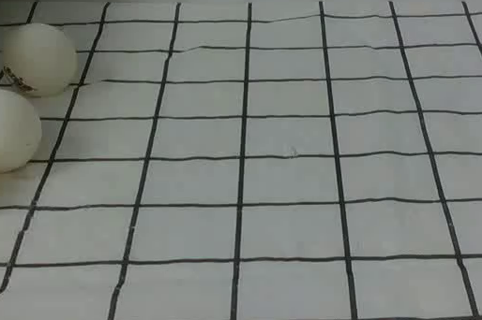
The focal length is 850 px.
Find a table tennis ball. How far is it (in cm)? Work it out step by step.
Location: (37, 46)
Edges: (4, 59), (77, 59)
Span in pixels = 77 - 4 = 73 px
Actual span: about 3.9 cm
Distance = focal length * actual span / span in pixels = 850 * 3.9 / 73 = 45.4 cm
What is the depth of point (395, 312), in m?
0.349
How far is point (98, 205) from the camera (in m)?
0.407
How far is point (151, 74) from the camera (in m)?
0.514
